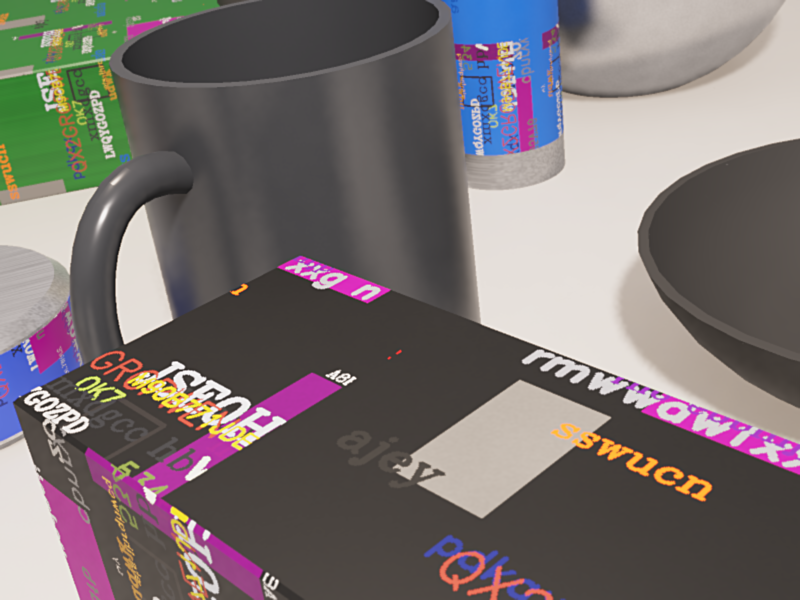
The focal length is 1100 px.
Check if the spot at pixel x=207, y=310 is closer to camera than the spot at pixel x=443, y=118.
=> Yes
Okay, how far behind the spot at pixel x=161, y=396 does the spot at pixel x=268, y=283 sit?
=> It's 1.3 inches deeper.
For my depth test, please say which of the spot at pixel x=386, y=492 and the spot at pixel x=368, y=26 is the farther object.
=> It would be the spot at pixel x=368, y=26.
